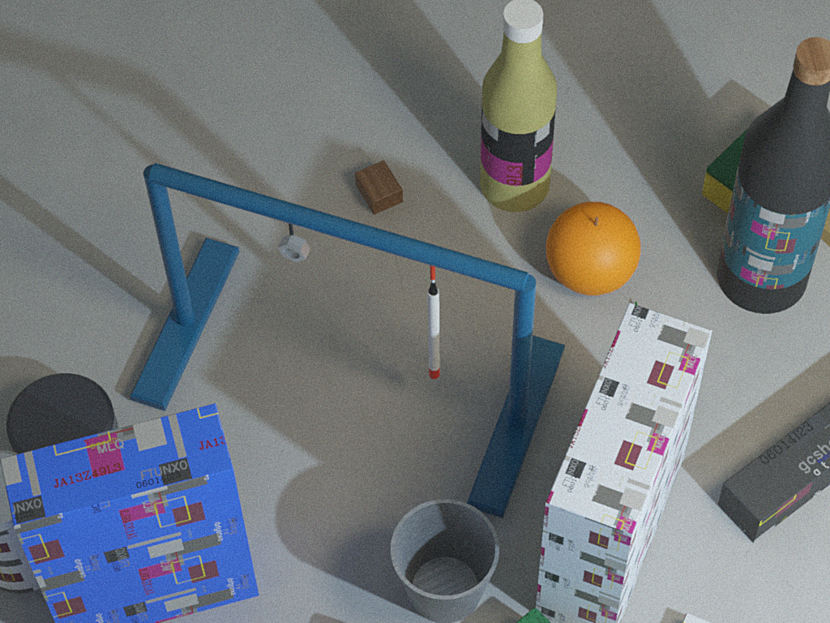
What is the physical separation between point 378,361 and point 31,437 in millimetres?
285

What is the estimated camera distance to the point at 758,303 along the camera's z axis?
5.577 ft

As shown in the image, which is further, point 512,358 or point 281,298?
point 281,298

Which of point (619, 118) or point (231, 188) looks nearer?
point (231, 188)

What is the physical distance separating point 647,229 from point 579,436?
0.369m

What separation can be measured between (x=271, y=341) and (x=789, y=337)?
42.5cm

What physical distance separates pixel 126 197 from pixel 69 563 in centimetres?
42.7

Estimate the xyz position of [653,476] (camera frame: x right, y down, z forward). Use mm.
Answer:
(163, 113, 1416)

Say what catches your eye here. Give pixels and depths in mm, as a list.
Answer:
- box (134, 522): 1426 mm
- can (58, 412): 1636 mm

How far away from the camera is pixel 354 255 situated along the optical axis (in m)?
1.747

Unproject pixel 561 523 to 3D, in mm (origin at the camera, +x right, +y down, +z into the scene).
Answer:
(101, 146, 1426)

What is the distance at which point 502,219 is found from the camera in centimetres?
176.3

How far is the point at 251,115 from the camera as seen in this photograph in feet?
5.975

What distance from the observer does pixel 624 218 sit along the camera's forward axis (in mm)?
1687

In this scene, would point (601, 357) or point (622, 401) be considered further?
point (601, 357)

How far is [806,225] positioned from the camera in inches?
62.99

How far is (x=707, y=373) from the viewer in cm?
168.5

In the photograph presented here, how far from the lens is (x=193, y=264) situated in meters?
1.732
